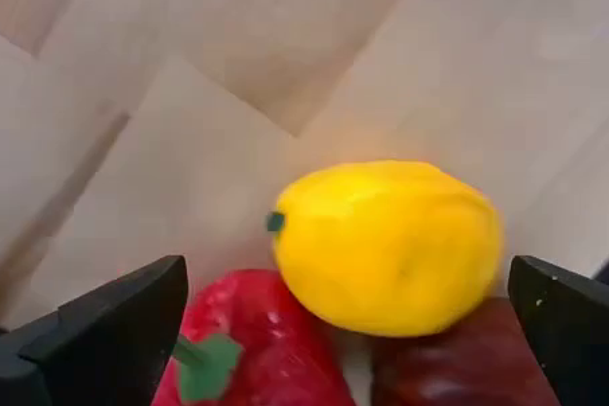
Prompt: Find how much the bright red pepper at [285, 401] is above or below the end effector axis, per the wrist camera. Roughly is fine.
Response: down 4 centimeters

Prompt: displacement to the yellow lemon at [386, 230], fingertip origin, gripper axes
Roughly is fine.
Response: right 1 centimeter, up 1 centimeter, forward 1 centimeter

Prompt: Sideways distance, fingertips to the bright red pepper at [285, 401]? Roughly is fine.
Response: left 2 centimeters

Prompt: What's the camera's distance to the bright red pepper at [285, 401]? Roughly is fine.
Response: about 12 centimeters

